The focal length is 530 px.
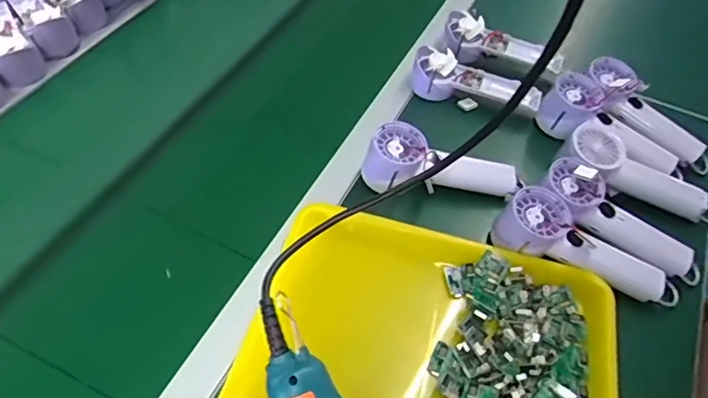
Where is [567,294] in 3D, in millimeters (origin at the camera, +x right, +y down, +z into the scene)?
(217, 98, 540)

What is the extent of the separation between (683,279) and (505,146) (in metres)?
0.268

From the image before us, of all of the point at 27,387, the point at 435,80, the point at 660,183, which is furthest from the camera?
the point at 435,80

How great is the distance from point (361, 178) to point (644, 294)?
324 millimetres

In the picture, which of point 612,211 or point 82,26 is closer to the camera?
point 612,211

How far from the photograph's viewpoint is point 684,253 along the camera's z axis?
56.8 cm

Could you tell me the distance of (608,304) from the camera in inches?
20.92

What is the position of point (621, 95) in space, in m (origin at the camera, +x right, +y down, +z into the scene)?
(0.341, -0.131, 0.676)

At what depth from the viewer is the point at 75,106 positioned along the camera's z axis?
0.760m

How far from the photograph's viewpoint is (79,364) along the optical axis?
488 mm

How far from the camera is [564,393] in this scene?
47.7 cm

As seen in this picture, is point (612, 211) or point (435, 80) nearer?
point (612, 211)

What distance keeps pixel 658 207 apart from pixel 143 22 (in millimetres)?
788

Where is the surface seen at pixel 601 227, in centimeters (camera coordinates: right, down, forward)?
(26.5, 3.1, 56.9)

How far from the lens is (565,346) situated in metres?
0.511

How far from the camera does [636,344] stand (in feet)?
1.777

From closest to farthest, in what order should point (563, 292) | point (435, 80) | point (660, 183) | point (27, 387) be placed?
point (27, 387) → point (563, 292) → point (660, 183) → point (435, 80)

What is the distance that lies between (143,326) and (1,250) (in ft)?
0.639

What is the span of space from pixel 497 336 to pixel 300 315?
0.213 meters

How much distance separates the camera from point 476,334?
498 millimetres

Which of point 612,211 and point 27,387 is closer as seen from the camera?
point 27,387

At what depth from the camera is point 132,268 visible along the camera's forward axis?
1.800 ft

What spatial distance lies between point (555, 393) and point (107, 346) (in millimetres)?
415
